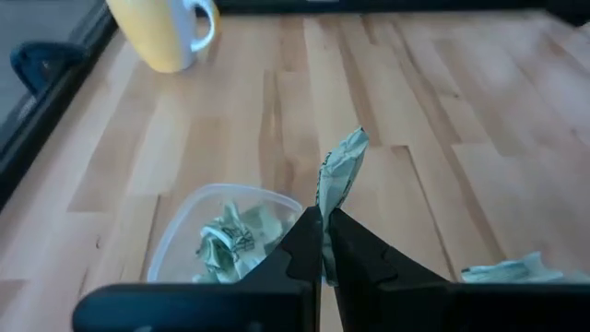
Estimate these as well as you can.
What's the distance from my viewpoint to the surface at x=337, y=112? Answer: About 32.3 centimetres from the camera.
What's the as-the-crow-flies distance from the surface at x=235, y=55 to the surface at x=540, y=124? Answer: It's about 36.3 centimetres.
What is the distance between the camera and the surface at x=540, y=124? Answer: Somewhere near 31.4 centimetres.
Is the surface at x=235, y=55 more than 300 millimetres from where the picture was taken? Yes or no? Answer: yes
